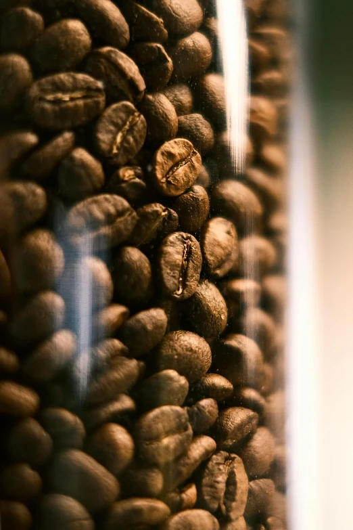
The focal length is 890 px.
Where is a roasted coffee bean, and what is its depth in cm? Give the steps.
Pixel: (65, 101)
Opposite edges: (27, 106), (105, 95)
Size in the image = sqrt((105 - 27)^2 + (106 - 95)^2) = 79 px
True size: about 1.1 cm
Depth = focal length * true size / size in the image = 890 * 1.1 / 79 = 12.4 cm
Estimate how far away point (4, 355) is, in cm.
12.8
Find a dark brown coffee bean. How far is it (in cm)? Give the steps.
Pixel: (101, 221)
Opposite edges: (67, 227), (136, 214)
Size in the image = sqrt((136 - 67)^2 + (227 - 214)^2) = 70 px
True size: about 1.0 cm
Depth = focal length * true size / size in the image = 890 * 1.0 / 70 = 12.7 cm
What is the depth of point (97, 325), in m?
0.130
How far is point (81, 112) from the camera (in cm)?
13.0
